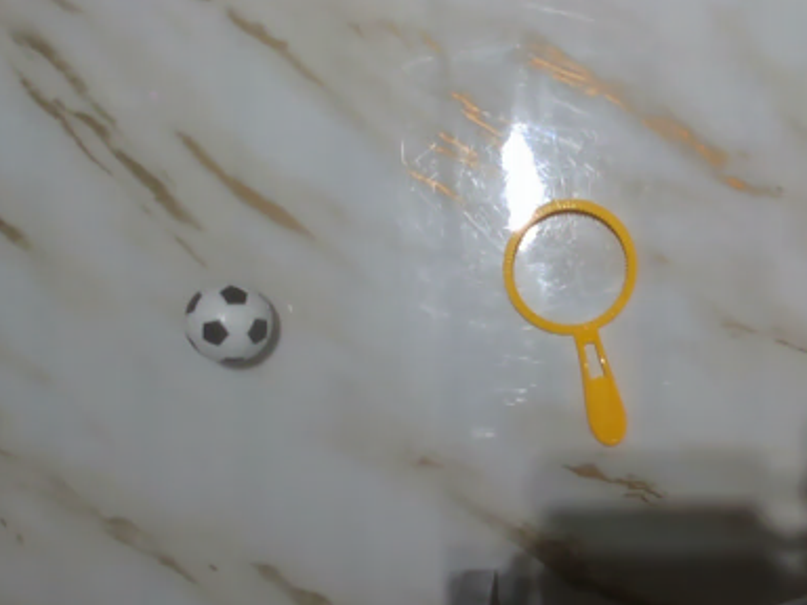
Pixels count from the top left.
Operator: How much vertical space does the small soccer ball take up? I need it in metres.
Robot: It's 0.034m tall.
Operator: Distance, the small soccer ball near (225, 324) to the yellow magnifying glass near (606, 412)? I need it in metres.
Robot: Just about 0.168m.
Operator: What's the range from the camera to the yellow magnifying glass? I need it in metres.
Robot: I'd say 0.428m.
